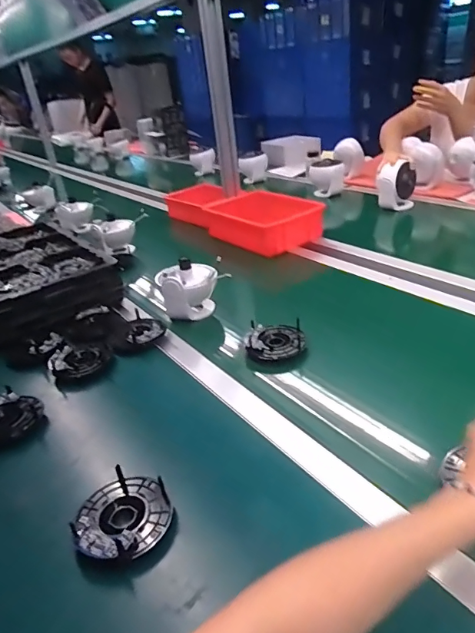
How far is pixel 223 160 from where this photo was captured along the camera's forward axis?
1.246 metres

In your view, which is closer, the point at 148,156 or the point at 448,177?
the point at 448,177

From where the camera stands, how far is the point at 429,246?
5.423 feet

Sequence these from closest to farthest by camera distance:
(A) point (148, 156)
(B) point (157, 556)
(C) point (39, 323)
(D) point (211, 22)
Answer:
(B) point (157, 556) → (C) point (39, 323) → (D) point (211, 22) → (A) point (148, 156)

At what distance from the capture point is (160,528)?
1.515 ft

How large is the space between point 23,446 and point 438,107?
146.5cm

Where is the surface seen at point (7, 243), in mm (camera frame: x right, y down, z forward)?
(-569, -182, 1123)

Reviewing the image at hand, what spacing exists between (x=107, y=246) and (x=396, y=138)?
0.921 m

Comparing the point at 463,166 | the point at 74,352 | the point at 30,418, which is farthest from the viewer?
the point at 463,166

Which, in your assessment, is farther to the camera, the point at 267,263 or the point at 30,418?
the point at 267,263

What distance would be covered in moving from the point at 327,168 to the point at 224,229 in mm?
410

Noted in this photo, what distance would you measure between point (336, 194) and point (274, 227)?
49.3 cm

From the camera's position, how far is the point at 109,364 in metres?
0.745

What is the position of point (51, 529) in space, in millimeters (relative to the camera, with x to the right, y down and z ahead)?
(-201, 230, 491)

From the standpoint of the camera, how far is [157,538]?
455 mm

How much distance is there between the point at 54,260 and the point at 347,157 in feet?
3.463

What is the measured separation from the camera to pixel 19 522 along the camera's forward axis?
50.9cm

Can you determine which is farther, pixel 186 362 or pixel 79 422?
pixel 186 362

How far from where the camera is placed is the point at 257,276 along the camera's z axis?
1.471m

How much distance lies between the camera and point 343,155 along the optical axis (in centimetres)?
155.8

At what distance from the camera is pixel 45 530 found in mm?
491

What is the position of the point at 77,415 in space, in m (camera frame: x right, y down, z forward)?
(-0.233, 0.145, 0.660)

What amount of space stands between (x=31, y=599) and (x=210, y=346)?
21.17 inches
